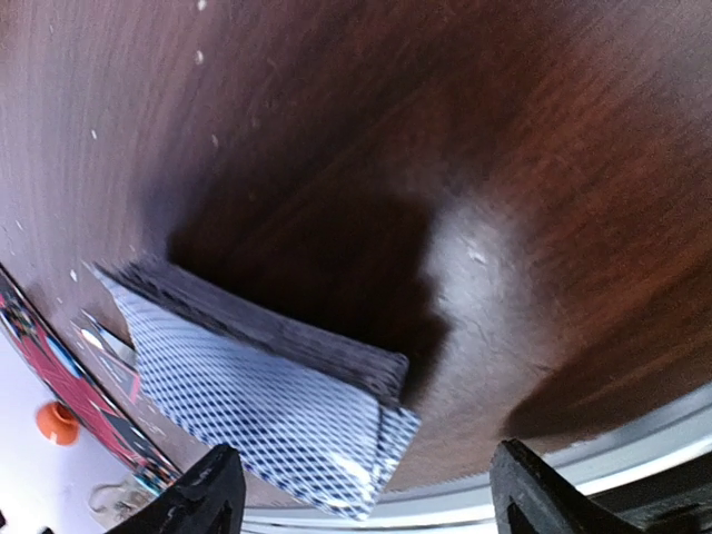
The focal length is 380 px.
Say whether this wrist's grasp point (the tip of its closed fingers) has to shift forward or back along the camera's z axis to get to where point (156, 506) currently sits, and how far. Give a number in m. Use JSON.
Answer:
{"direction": "back", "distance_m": 0.034}

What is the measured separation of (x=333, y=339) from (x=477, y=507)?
0.356 ft

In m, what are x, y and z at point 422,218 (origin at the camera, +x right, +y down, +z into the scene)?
(0.012, -0.009, 0.073)

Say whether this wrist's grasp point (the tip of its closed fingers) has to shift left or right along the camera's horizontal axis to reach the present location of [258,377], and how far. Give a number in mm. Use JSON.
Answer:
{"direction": "left", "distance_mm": 27}

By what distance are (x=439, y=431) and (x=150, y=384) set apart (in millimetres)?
96

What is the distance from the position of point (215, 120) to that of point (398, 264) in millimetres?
52

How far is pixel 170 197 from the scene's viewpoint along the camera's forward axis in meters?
0.096

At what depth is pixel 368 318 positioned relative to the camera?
0.305ft

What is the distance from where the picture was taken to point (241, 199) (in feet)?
0.285

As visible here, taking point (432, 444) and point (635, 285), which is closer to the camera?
point (635, 285)

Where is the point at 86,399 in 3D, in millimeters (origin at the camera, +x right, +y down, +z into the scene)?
(-317, 157, 337)

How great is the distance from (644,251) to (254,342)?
8.7 centimetres

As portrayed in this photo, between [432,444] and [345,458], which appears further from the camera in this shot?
[432,444]

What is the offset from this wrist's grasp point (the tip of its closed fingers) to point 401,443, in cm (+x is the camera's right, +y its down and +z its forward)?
(0.9, -0.9, -0.3)

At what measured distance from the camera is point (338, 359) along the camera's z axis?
0.289 ft

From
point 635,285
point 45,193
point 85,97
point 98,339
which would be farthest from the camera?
point 98,339

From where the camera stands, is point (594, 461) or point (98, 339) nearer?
point (594, 461)

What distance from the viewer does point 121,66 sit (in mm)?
77

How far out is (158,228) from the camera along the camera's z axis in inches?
4.15

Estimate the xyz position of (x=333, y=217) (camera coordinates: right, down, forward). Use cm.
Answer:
(-0.6, -1.0, 8.0)

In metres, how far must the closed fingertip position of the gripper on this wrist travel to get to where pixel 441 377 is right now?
0.032

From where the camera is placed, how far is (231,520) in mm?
83

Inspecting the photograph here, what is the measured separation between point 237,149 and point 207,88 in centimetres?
1.6

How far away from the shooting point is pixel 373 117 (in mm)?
65

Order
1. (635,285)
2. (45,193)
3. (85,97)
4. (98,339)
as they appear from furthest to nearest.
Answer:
(98,339), (45,193), (85,97), (635,285)

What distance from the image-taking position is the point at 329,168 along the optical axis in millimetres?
74

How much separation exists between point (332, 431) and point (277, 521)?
10.11 inches
